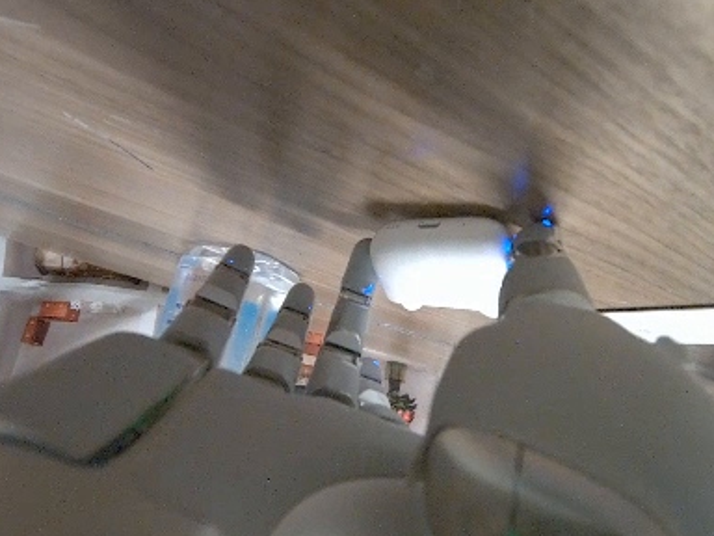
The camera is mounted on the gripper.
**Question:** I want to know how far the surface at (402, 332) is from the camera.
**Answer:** The camera sees the surface at (402, 332) at a depth of 17.6 in.

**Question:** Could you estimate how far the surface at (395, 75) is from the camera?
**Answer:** Looking through the camera, the surface at (395, 75) is about 4.0 in away.

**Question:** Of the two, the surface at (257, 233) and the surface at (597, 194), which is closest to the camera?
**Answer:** Of the surface at (257, 233) and the surface at (597, 194), nearest the camera position is the surface at (597, 194).

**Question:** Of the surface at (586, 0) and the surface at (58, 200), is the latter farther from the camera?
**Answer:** yes

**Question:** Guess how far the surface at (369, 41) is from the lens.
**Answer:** In this image, the depth of the surface at (369, 41) is roughly 3.7 in.

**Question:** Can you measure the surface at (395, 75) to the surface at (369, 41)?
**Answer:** The actual distance between the surface at (395, 75) and the surface at (369, 41) is close to 0.4 in.

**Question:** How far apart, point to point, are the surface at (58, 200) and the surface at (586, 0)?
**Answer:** The real-world distance between the surface at (58, 200) and the surface at (586, 0) is approximately 12.7 in.

